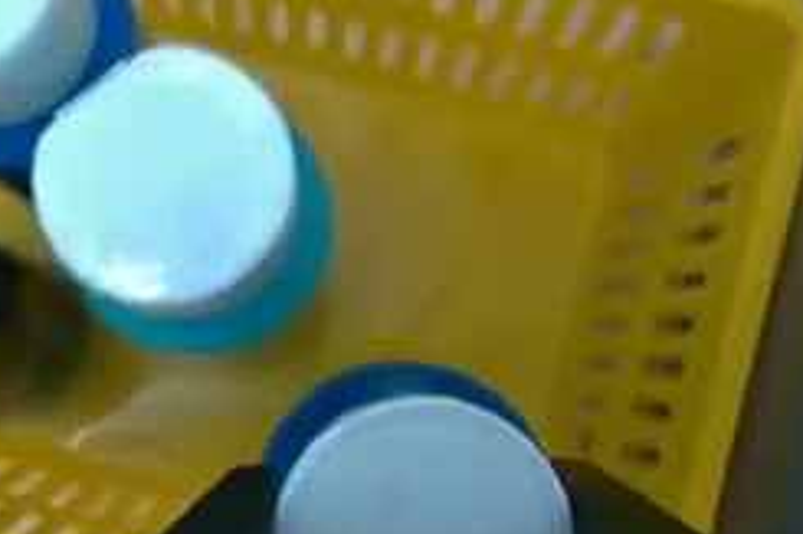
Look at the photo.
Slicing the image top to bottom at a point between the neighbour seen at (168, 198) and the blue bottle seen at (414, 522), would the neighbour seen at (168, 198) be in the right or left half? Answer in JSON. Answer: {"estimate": "left"}
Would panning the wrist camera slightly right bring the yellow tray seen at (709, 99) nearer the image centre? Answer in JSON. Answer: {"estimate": "yes"}
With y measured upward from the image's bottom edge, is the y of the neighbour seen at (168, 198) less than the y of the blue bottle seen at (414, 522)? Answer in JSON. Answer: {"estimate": "no"}
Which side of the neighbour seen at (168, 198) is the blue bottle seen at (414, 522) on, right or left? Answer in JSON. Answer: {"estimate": "right"}
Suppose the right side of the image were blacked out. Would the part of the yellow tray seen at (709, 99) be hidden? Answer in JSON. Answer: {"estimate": "yes"}
